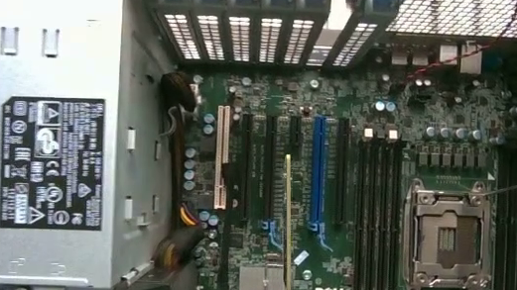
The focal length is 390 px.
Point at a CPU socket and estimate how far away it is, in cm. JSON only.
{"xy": [447, 224], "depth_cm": 33.7}
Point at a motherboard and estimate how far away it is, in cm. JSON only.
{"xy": [410, 253], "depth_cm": 33.2}
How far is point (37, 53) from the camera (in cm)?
18.9
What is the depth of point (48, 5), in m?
0.189
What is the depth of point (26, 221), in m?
0.188
